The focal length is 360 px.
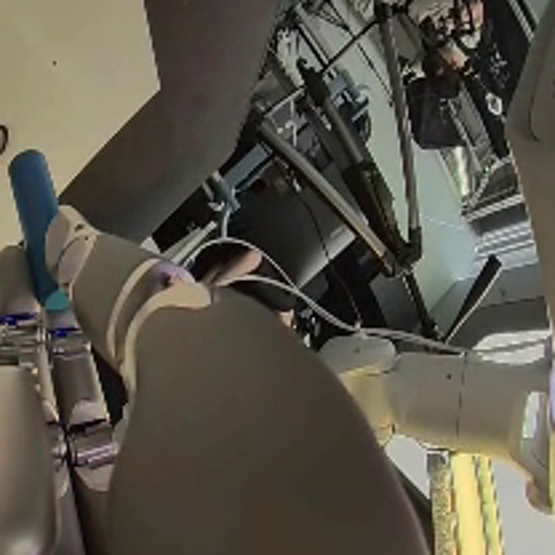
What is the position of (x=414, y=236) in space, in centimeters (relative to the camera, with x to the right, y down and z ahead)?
(27.4, -7.1, 71.9)

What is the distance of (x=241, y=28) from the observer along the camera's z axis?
0.263 m

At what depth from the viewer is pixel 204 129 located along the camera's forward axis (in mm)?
397

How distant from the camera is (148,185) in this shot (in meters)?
0.386

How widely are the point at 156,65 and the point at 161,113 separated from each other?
0.067 m

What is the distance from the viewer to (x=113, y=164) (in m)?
0.262

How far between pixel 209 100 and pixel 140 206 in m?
0.153

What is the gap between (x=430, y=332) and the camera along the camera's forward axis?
0.776 metres

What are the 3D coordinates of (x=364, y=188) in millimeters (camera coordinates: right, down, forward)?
(175, -143, 730)

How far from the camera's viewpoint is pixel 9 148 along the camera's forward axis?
12.7cm

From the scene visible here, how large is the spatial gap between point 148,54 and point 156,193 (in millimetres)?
265

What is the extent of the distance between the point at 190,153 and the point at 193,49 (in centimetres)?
20.6

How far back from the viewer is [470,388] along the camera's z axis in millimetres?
403

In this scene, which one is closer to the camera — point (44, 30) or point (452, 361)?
point (44, 30)

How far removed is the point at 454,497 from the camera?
1.980ft

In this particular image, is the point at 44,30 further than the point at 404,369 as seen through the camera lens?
No
